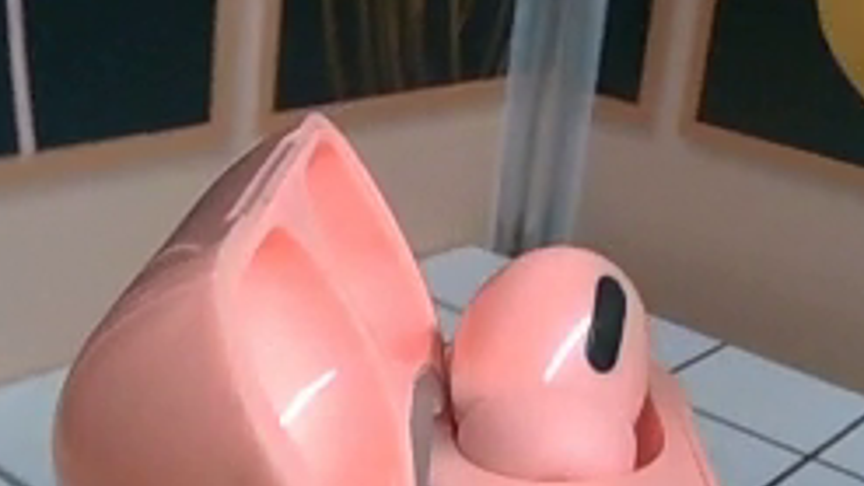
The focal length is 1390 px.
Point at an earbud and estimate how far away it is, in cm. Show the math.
Pixel: (550, 344)
Opposite edges: (449, 363), (648, 363)
Size in the image = 648 - 449 = 199 px
True size ~ 1.4 cm
Depth = focal length * true size / size in the image = 1390 * 1.4 / 199 = 9.8 cm
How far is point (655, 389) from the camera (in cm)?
10.0
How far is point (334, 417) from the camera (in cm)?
7.7
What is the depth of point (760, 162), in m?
0.85
